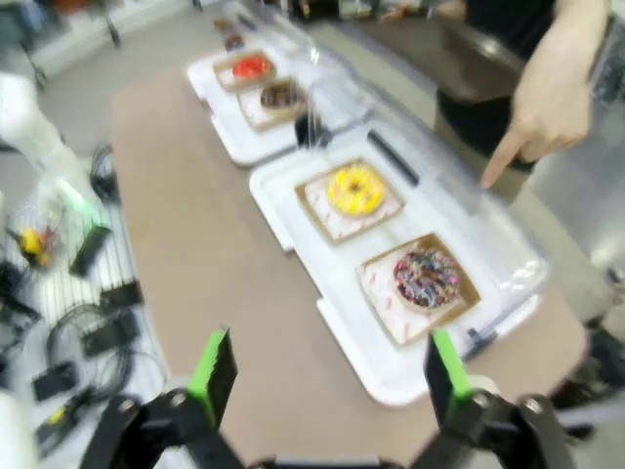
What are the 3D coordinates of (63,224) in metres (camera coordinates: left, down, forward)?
(0.683, -0.053, 0.800)

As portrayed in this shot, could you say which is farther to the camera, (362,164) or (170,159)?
(170,159)

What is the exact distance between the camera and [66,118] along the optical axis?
2.201 metres

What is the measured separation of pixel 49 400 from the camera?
0.561m

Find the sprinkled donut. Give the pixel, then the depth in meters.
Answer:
(424,276), 0.478 meters

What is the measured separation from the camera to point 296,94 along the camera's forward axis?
0.729m

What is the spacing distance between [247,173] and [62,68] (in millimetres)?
3717

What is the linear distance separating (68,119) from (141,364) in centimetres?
254.1

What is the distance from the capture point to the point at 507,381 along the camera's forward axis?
0.426 meters

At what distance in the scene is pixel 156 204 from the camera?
63.1 cm

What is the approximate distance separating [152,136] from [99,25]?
10.889ft

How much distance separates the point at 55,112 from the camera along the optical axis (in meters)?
2.294

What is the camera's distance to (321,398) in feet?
1.448

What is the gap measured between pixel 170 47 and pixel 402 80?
2.001m

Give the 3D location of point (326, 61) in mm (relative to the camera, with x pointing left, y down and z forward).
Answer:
(-22, -306, 539)

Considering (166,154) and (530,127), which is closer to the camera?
(530,127)

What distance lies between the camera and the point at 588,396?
3.317 feet

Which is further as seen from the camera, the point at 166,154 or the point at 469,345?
the point at 166,154
